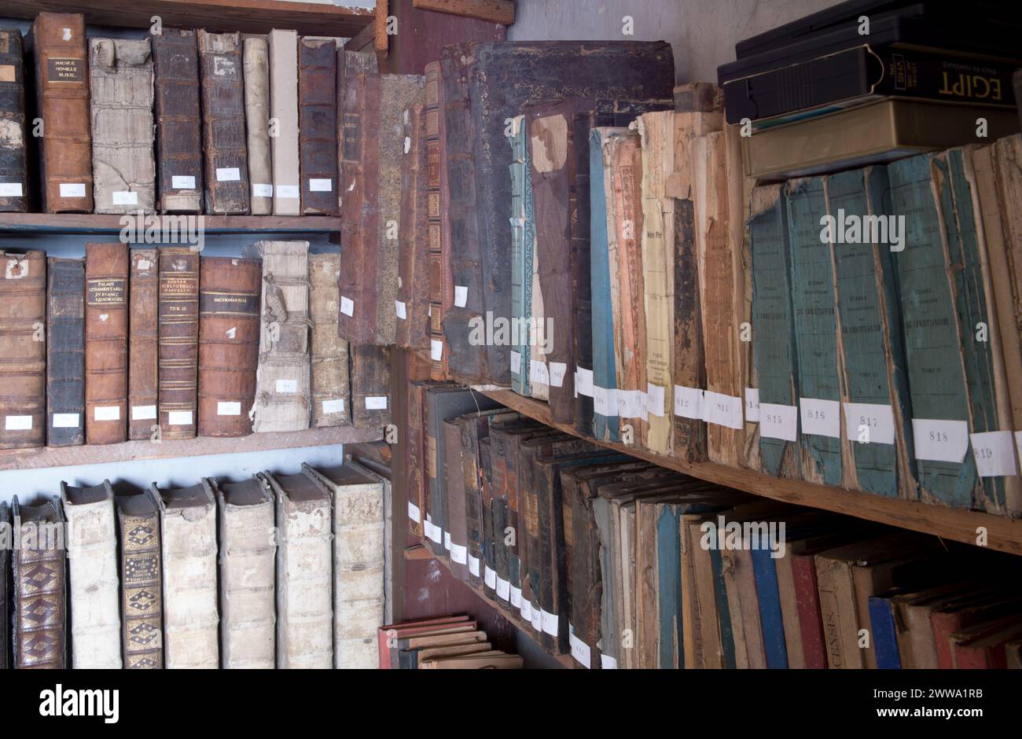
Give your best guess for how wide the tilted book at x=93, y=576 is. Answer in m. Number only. 0.06
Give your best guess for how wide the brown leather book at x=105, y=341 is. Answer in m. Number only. 0.05
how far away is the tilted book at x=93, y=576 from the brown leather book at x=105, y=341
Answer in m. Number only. 0.30
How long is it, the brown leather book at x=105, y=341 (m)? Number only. 0.25
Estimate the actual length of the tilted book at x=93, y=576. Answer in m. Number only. 0.23
